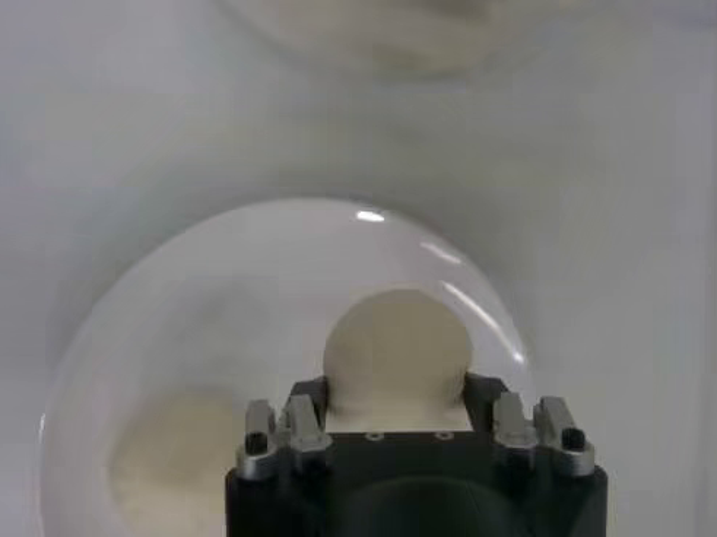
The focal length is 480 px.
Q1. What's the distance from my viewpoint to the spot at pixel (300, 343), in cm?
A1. The depth of the spot at pixel (300, 343) is 32.0 centimetres.

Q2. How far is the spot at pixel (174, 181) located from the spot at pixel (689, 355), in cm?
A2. The straight-line distance between the spot at pixel (174, 181) and the spot at pixel (689, 355) is 42.5 centimetres.

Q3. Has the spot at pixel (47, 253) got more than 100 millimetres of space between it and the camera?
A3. Yep.

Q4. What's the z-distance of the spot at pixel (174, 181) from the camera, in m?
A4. The spot at pixel (174, 181) lies at roughly 0.309 metres from the camera.

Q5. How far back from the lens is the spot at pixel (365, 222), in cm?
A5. From the lens, the spot at pixel (365, 222) is about 30.8 centimetres away.

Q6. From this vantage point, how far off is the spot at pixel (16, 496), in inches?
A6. In this image, the depth of the spot at pixel (16, 496) is roughly 11.3 inches.

